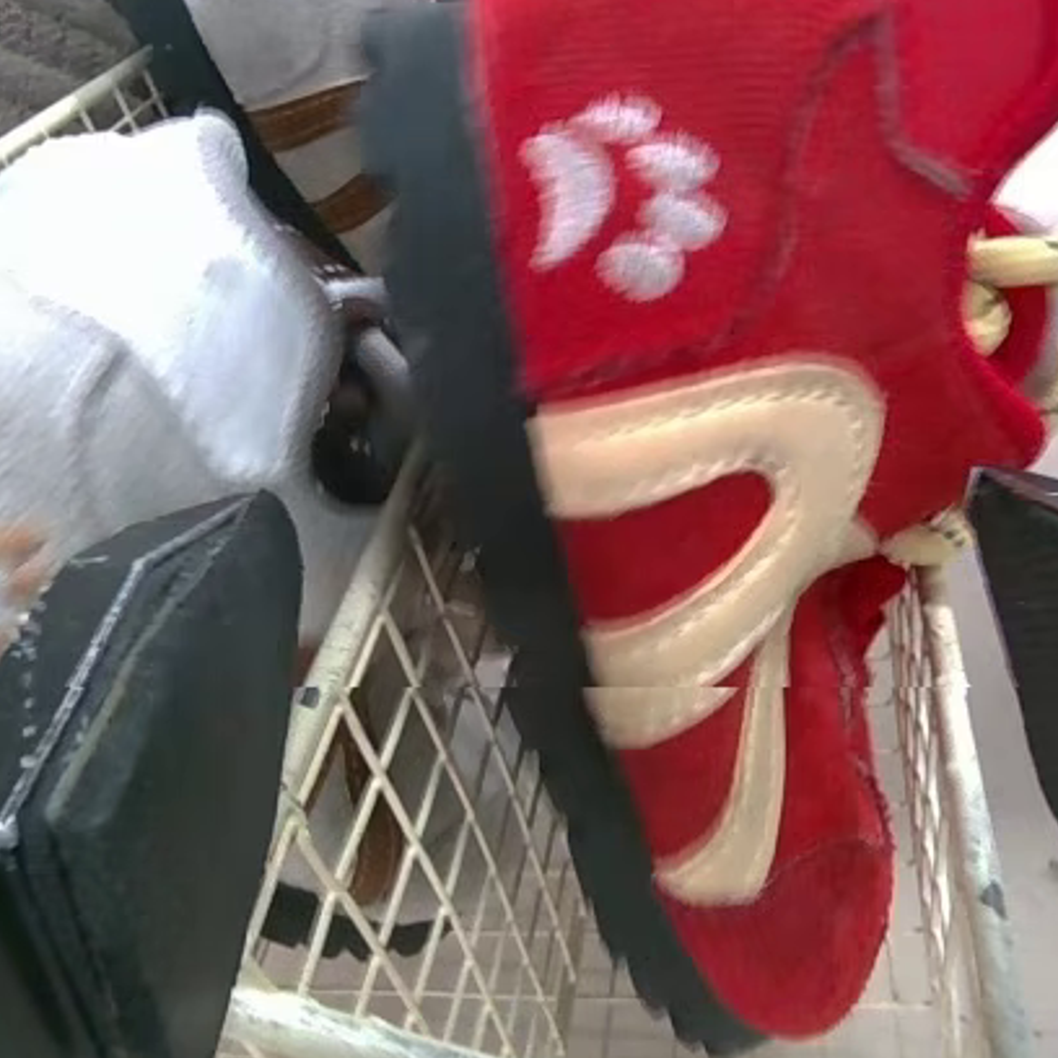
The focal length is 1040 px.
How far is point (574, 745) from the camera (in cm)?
11.1
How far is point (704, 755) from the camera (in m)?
0.111
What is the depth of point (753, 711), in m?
0.111
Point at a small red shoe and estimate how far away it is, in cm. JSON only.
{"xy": [696, 159], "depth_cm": 9.0}
